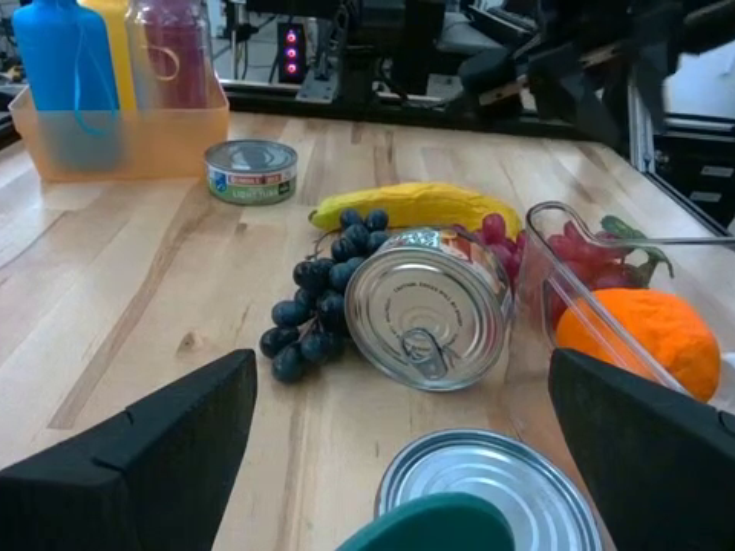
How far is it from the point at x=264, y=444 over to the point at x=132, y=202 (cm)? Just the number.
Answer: 29.4
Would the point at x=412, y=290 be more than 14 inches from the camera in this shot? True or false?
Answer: False.
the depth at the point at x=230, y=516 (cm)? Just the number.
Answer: 20.7
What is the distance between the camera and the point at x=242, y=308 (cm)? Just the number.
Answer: 32.4
